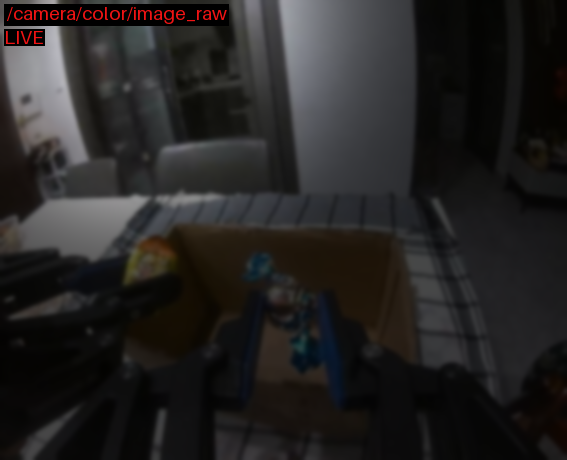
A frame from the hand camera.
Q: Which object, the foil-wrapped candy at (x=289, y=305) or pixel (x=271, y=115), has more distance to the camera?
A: Between pixel (x=271, y=115) and the foil-wrapped candy at (x=289, y=305), the one that lies farther from the camera is pixel (x=271, y=115).
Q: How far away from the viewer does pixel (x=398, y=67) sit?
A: Looking through the camera, pixel (x=398, y=67) is about 1000 mm away.
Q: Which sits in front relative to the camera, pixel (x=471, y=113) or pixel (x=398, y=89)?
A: Depth-wise, of pixel (x=471, y=113) and pixel (x=398, y=89), the nearer is pixel (x=398, y=89).
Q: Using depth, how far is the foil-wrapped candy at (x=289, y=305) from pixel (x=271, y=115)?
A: In the real scene, the foil-wrapped candy at (x=289, y=305) and pixel (x=271, y=115) are separated by 1427 mm, point to point.
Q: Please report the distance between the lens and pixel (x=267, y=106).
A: The distance between the lens and pixel (x=267, y=106) is 1407 mm.
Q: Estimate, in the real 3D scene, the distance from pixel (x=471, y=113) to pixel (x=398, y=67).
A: The 3D distance between pixel (x=471, y=113) and pixel (x=398, y=67) comes to 2242 mm.
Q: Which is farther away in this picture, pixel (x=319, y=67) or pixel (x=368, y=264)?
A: Given pixel (x=319, y=67) and pixel (x=368, y=264), the farther one from the lens is pixel (x=319, y=67).
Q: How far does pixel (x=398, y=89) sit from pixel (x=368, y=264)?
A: Straight-line distance, pixel (x=368, y=264) to pixel (x=398, y=89): 1131 mm.
